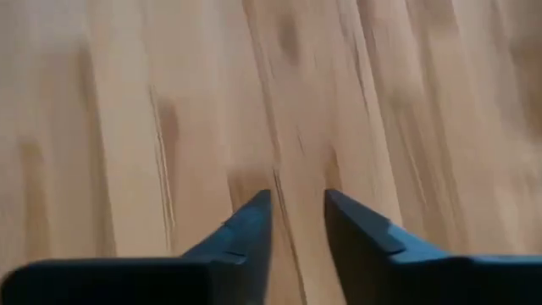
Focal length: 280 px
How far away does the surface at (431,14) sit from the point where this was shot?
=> About 24.0 centimetres
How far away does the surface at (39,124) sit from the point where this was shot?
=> About 20.2 centimetres
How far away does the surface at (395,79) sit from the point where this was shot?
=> About 23.1 centimetres
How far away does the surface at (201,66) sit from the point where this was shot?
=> About 21.8 centimetres
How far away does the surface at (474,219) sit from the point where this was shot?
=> About 22.7 centimetres
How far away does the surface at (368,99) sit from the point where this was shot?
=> About 22.8 centimetres
